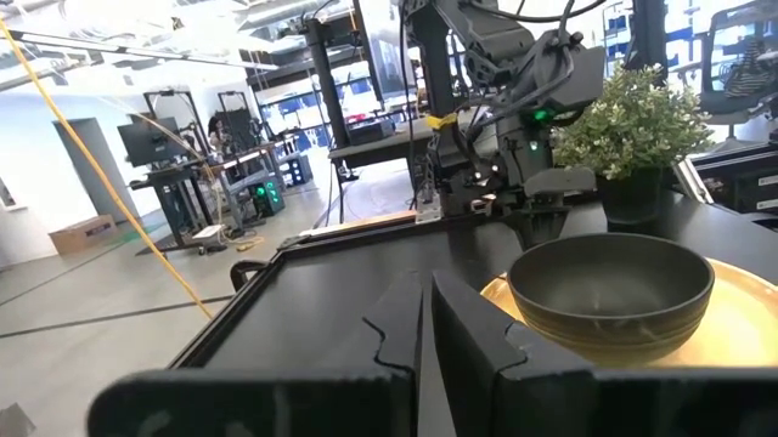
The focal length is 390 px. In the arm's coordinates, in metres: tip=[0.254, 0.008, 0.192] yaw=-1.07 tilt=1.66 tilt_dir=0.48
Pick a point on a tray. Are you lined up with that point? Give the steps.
Tray: pixel (733, 341)
Where the gripper would land, going straight down: below the picture
Offset right in the picture ≈ 0.220 m
Offset up in the picture ≈ 0.173 m
Picture right, in the arm's axes = (cos(yaw), sin(yaw)) = (cos(-1.07), sin(-1.07)) = (0.480, -0.877)
Picture up, in the arm's axes = (-sin(yaw), cos(yaw)) = (0.877, 0.480)
Move = offset right * picture right + offset up * picture up = 0.220 * (0.480, -0.877) + 0.173 * (0.877, 0.480) = (0.257, -0.110) m
Goal = tip + move = (0.254, 0.008) + (0.257, -0.110) = (0.511, -0.102) m
Distance to move = sqrt(0.257^2 + (-0.110)^2) = 0.280 m
Lined up (within 0.02 m)? 0.280 >= 0.02, so no
